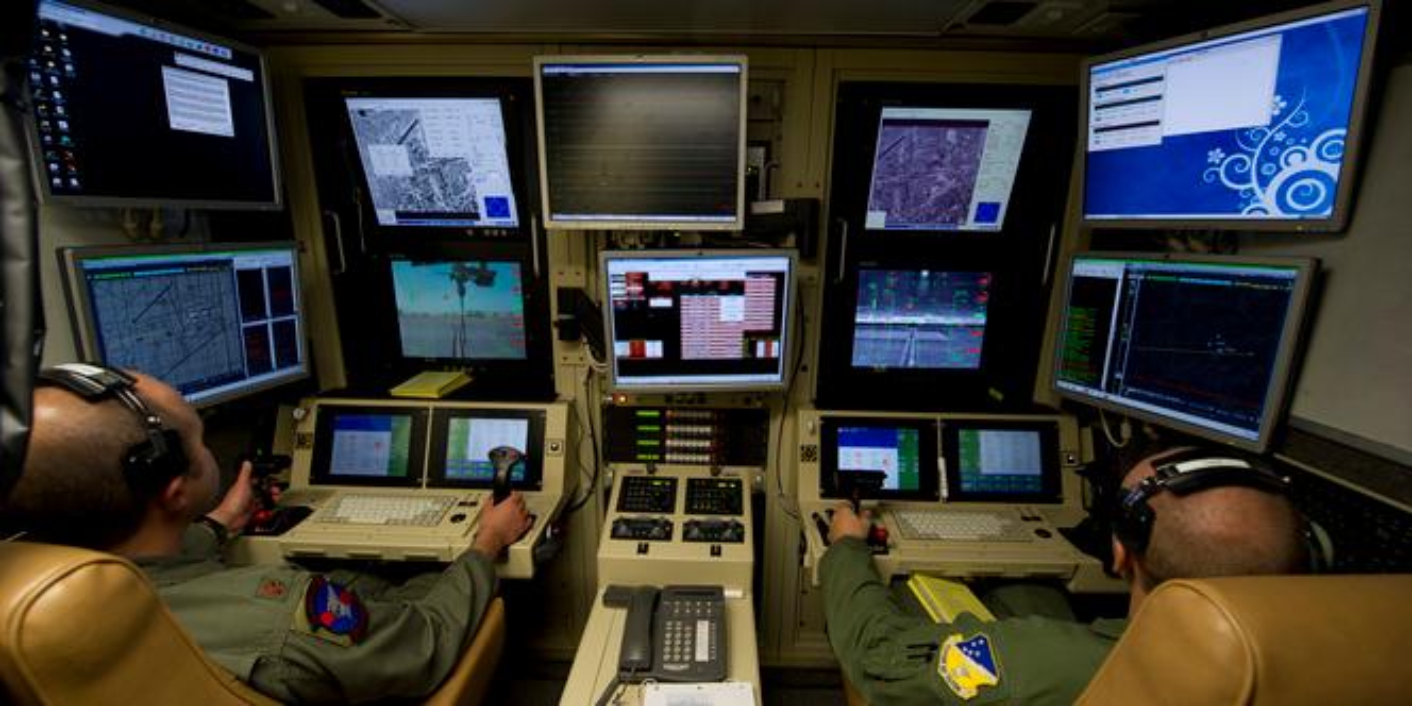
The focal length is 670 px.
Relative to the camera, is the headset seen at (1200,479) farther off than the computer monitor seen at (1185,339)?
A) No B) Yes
A) No
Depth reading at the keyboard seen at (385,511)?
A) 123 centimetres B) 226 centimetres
A) 123 centimetres
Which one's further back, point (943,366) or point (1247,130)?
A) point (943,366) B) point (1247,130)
A) point (943,366)
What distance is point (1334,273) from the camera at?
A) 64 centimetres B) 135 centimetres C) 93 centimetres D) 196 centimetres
C) 93 centimetres
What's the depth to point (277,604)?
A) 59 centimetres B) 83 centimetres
B) 83 centimetres
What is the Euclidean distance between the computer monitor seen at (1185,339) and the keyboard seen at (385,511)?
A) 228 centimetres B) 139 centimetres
B) 139 centimetres
